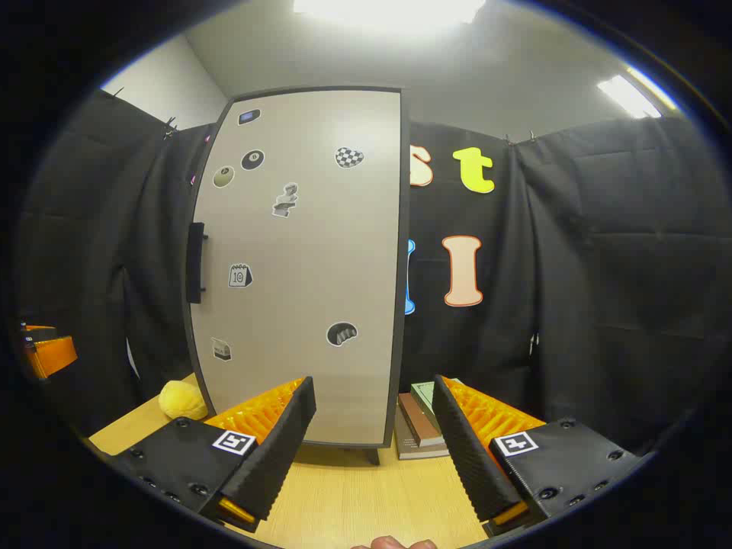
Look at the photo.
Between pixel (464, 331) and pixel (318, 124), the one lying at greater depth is pixel (464, 331).
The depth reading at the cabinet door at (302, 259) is 0.356 meters.
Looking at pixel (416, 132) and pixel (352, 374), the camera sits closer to pixel (352, 374).
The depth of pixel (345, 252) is 0.360 meters.
